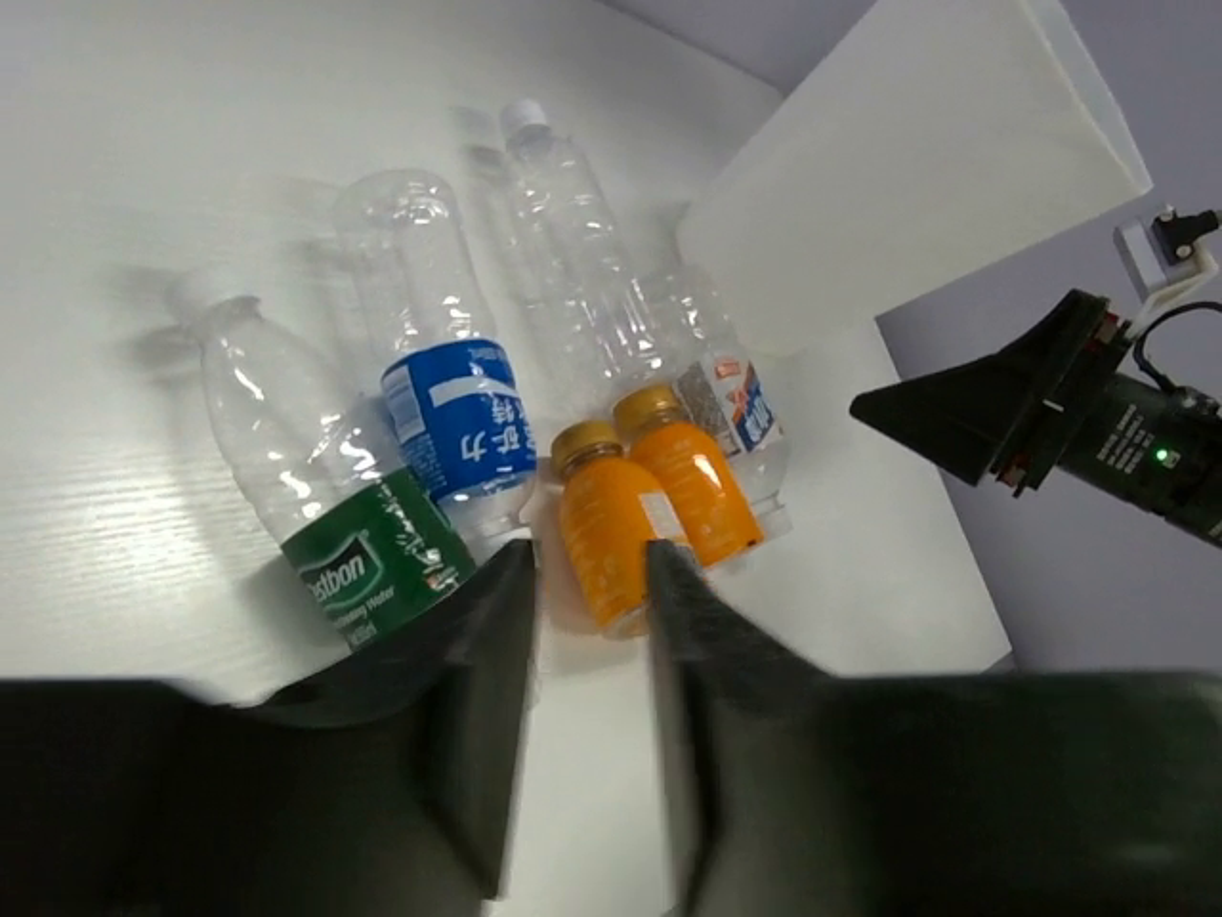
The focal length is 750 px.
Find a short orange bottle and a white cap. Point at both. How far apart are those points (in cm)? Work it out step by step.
Short orange bottle: at (673, 447), depth ≈ 44.2 cm
White cap: at (524, 113), depth ≈ 47.7 cm
Offset across the image ≈ 23.4 cm
Depth offset = 47.7 - 44.2 = 3.5 cm
Distance = sqrt(offset across the image^2 + depth offset^2) = sqrt(23.4^2 + 3.5^2) = 23.7 cm
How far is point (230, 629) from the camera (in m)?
0.300
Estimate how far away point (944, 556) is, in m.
0.736
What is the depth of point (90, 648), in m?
0.268
